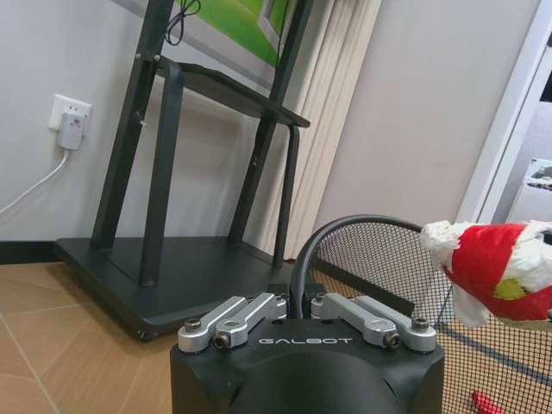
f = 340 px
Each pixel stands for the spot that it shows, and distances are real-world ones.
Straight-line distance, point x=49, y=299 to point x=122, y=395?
0.3 meters
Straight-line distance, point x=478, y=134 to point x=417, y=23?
0.6 meters
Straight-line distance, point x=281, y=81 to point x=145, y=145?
0.5 meters
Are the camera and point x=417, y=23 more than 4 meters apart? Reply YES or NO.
NO
